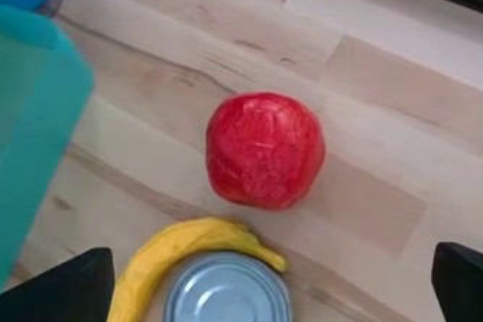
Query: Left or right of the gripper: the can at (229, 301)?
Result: Looks like left.
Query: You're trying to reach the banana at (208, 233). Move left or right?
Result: Left, that's it.
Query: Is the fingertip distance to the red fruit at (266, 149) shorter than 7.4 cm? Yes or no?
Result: No
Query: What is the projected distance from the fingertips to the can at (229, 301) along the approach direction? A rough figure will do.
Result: Something like 17 cm.
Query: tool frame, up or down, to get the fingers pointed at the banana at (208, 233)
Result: You'd move down.
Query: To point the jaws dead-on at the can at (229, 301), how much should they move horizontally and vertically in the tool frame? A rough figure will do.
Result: Move the gripper 2 cm left and 12 cm down.
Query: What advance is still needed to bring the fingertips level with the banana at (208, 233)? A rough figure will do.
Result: I'd say 20 cm.
